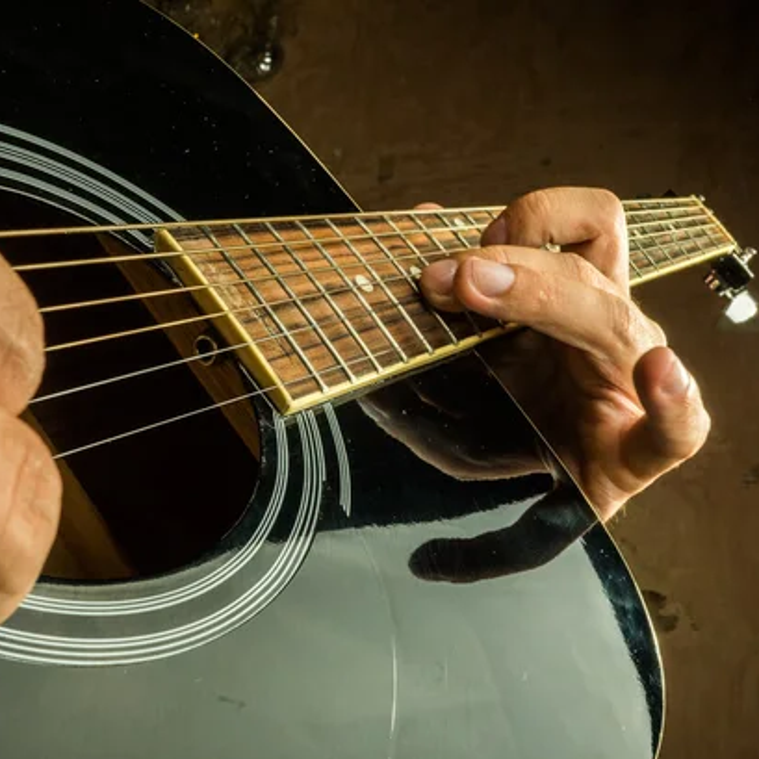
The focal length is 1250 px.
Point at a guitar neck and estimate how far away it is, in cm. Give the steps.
Position in the image: (370, 286)
Edges: (203, 308), (732, 242)
Apparent size = √((732 − 203)² + (308 − 242)²) = 533 px
True size ≈ 21.8 cm
Distance = focal length × true size ÷ apparent size = 1250 × 21.8 ÷ 533 = 51.1 cm
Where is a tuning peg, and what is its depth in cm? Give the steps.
Position in the image: (733, 284)
Edges: (730, 253), (739, 321)
Apparent size = √((739 − 730)² + (321 − 253)²) = 69 px
True size ≈ 4.4 cm
Distance = focal length × true size ÷ apparent size = 1250 × 4.4 ÷ 69 = 79.7 cm
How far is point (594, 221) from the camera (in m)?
0.620
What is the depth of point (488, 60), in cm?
96.5
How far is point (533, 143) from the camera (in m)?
0.974
